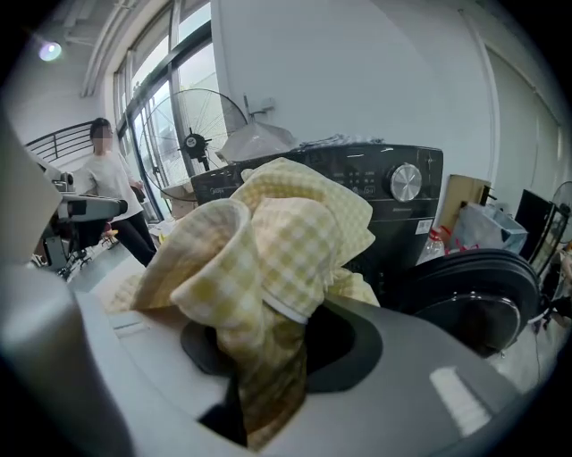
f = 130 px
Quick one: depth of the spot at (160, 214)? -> I'd say 2398 millimeters.
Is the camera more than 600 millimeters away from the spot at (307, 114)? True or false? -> True.
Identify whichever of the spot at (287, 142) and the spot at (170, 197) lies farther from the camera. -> The spot at (170, 197) lies farther out.
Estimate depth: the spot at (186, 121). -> Roughly 1127 millimeters from the viewpoint.
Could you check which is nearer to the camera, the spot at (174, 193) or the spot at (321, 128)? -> It looks like the spot at (321, 128) is nearer.
